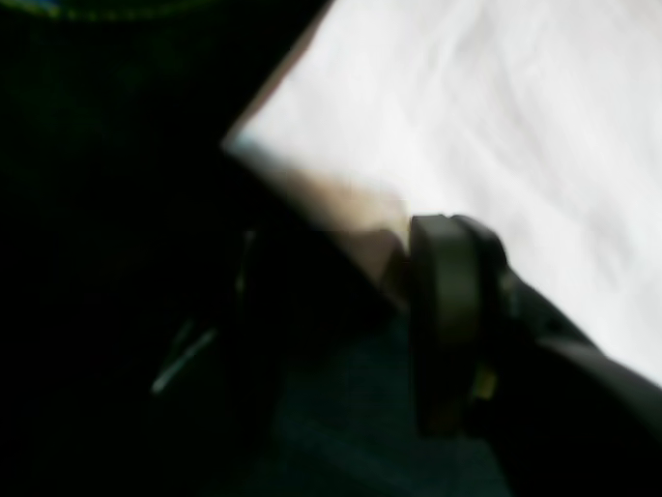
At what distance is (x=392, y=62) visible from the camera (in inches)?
5.34

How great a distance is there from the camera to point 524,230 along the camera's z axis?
13.8 centimetres

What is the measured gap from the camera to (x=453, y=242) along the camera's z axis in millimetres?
93

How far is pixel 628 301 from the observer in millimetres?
144

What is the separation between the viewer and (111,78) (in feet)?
0.392

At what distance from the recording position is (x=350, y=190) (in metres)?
0.128

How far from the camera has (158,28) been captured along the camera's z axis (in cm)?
12.4

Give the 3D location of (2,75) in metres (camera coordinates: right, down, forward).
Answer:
(-0.068, -0.036, 0.114)

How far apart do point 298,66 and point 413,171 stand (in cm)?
3.8

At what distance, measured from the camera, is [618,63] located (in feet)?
0.512

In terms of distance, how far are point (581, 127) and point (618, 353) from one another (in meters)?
0.065

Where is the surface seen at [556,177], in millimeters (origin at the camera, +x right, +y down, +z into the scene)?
(63, -20, 144)

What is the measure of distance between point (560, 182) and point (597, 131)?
2.2 centimetres

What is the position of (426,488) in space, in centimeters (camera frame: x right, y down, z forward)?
(2.4, 5.9, 12.5)

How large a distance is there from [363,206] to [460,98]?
0.041 m

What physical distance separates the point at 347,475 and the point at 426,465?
0.020m

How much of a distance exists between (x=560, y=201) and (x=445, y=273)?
0.233 ft

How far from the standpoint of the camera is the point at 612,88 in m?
0.154
